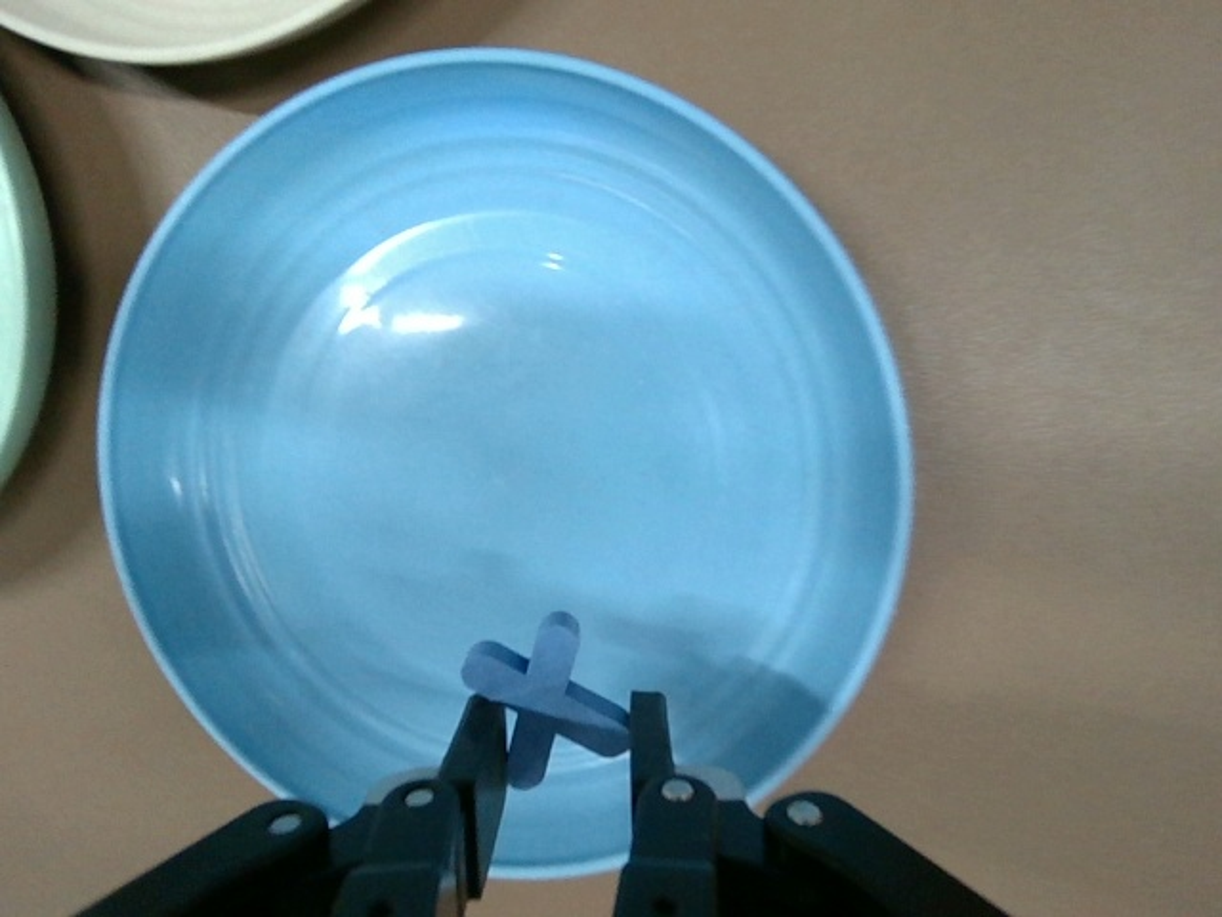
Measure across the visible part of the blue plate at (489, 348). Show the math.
Physical size ≈ 19.4 cm
Opposite edges: (99, 447), (902, 410)
Apparent size = √((902 − 99)² + (447 − 410)²) = 804 px
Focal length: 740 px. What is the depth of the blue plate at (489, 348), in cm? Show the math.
Distance from the camera = focal length × physical size / apparent size = 740 × 19.4 / 804 = 17.9 cm
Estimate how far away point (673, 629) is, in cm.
19.2
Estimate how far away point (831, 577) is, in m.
0.176
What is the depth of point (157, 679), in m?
0.225
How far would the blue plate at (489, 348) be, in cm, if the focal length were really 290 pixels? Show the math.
Distance from the camera = focal length × physical size / apparent size = 290 × 19.4 / 804 = 7.0 cm
